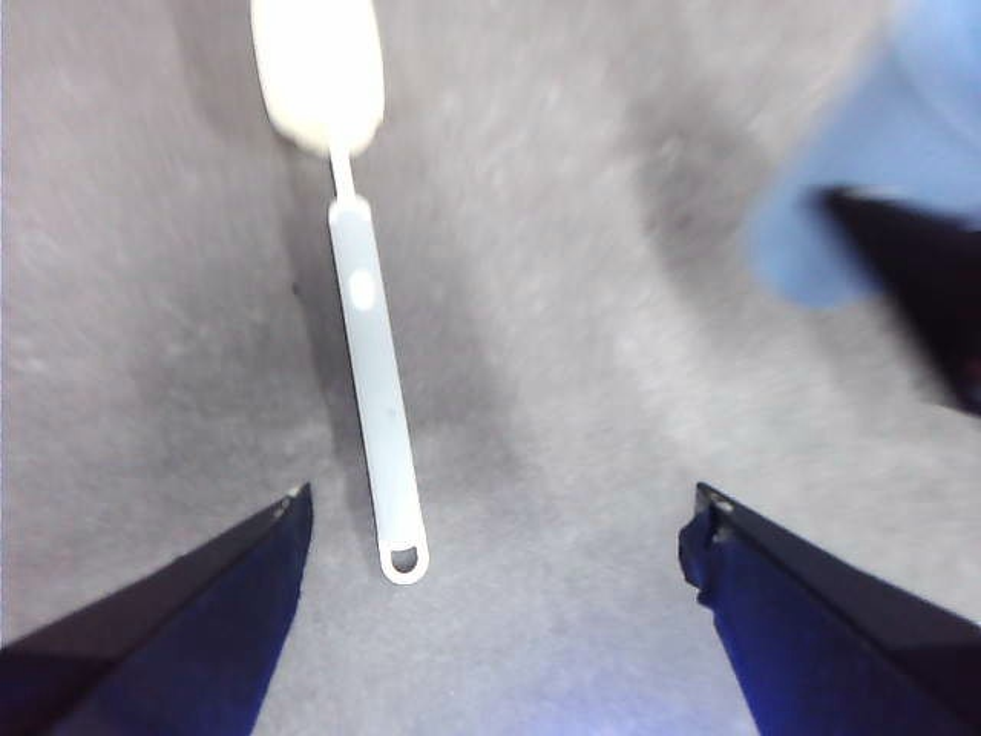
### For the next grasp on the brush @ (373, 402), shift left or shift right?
Left.

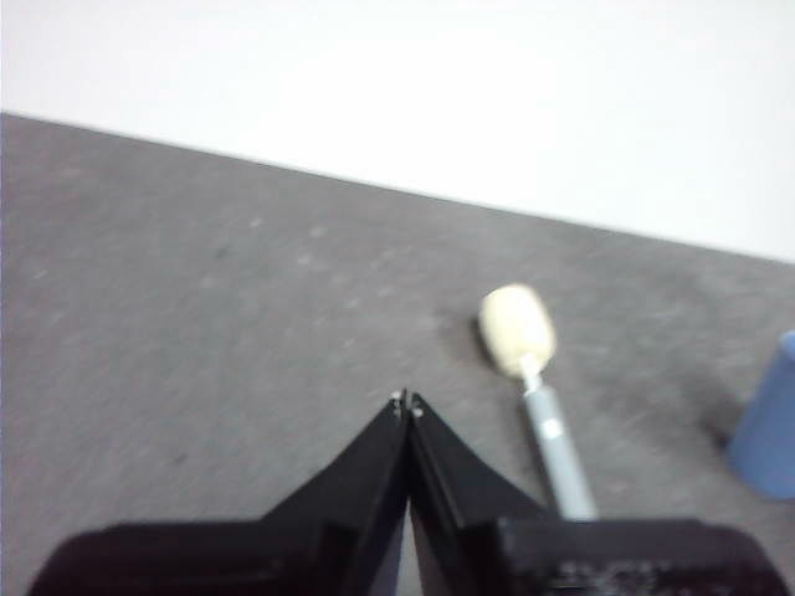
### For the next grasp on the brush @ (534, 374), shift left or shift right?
Right.

